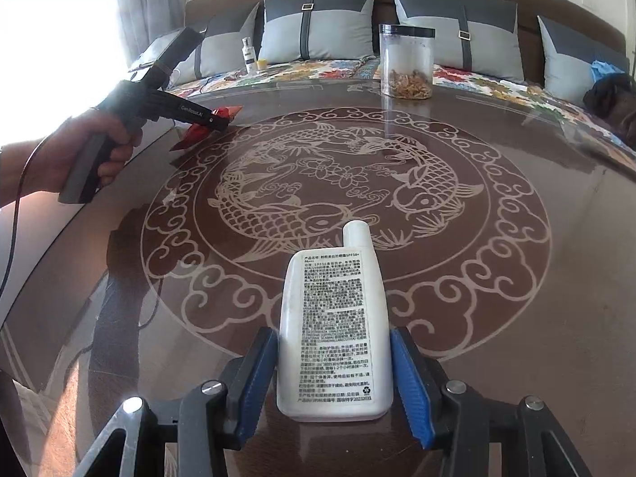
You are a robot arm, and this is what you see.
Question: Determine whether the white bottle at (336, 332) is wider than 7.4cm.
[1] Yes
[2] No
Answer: 2

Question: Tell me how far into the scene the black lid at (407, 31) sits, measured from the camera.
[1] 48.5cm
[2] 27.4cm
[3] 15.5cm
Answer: 2

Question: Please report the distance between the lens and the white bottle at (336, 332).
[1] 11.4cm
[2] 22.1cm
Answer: 1

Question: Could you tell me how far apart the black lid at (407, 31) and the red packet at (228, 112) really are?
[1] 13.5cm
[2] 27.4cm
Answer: 2

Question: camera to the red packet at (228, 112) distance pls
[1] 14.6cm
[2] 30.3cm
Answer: 2

